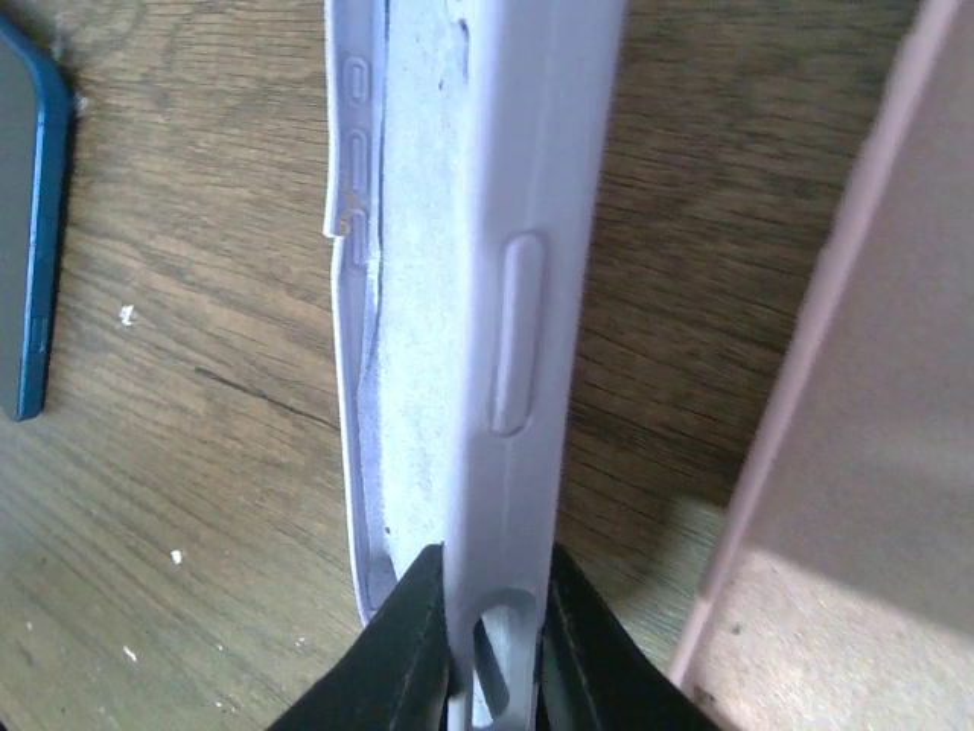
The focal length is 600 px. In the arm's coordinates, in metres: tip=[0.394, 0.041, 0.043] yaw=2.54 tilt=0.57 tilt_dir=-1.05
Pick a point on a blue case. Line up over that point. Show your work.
Blue case: at (35, 98)
Where the gripper would land: (566, 511)
Error right in the picture ≈ -0.166 m
Error up in the picture ≈ 0.096 m
Picture right, in the arm's axes = (cos(yaw), sin(yaw)) = (cos(2.54), sin(2.54)) = (-0.824, 0.566)
Picture up, in the arm's axes = (-sin(yaw), cos(yaw)) = (-0.566, -0.824)
Move = error right × picture right + error up × picture up = -0.166 × (-0.824, 0.566) + 0.096 × (-0.566, -0.824) = (0.082, -0.173) m
New position = tip + move = (0.394, 0.041) + (0.082, -0.173) = (0.476, -0.132) m
Distance to move = √(0.082² + (-0.173)²) = 0.191 m
Lined up to begin with (within 0.02 m)? 0.191 ≥ 0.02, so no
